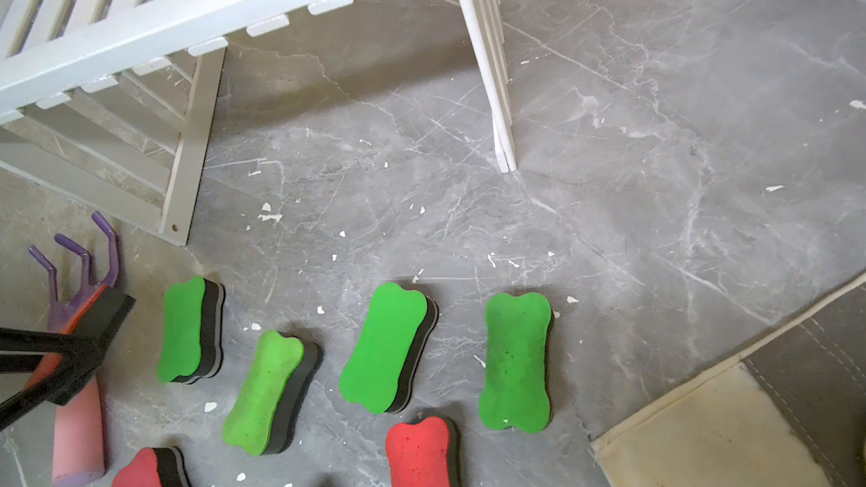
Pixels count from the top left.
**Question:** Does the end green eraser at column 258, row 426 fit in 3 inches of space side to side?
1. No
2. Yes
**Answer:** 2

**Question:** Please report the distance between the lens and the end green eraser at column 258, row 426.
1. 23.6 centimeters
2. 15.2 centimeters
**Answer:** 1

